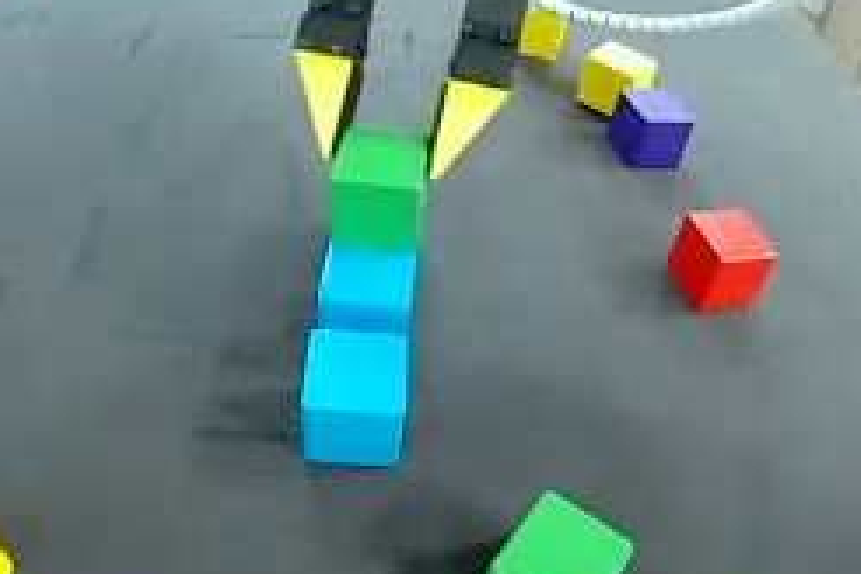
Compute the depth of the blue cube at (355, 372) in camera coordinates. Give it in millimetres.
217 millimetres.

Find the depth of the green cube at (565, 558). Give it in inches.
7.3 inches.

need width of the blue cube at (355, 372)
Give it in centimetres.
3.0 centimetres.

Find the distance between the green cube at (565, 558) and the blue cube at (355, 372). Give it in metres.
0.081 metres.

